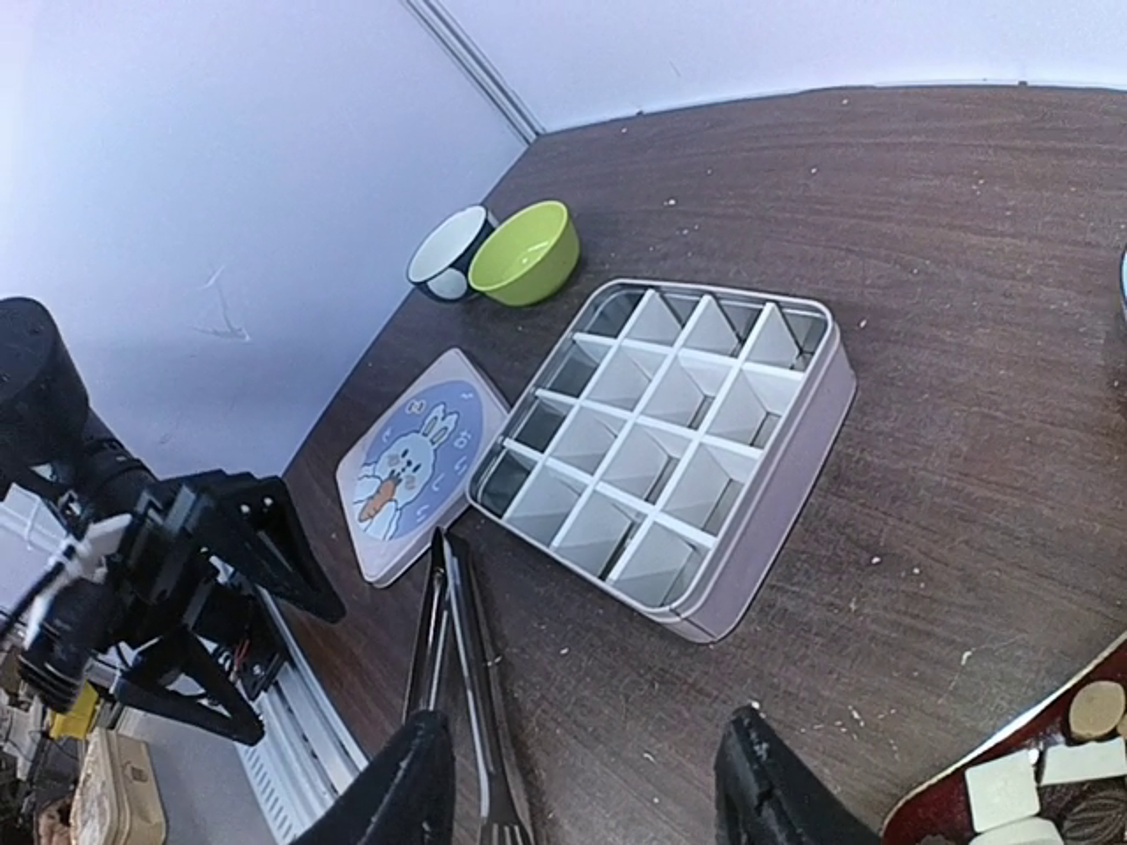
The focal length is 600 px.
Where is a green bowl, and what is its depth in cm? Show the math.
Position in the image: (515, 247)
Opposite edges: (491, 296), (569, 218)
Span in pixels = √((569 - 491)² + (296 - 218)²) = 110 px
Physical span ≈ 9.8 cm
Depth = focal length · physical span / span in pixels = 600 · 9.8 / 110 = 53.5 cm
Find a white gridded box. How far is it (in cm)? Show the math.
Position in the image: (659, 453)
Opposite edges: (587, 577), (764, 294)
Span in pixels = √((764 - 587)² + (577 - 294)²) = 334 px
Physical span ≈ 18.8 cm
Depth = focal length · physical span / span in pixels = 600 · 18.8 / 334 = 33.8 cm
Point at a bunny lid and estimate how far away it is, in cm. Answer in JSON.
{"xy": [405, 474], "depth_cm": 51.6}
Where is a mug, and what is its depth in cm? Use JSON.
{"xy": [444, 256], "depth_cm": 60.5}
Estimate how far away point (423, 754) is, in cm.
7.7
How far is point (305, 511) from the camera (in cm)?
60.6
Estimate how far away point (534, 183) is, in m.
0.723
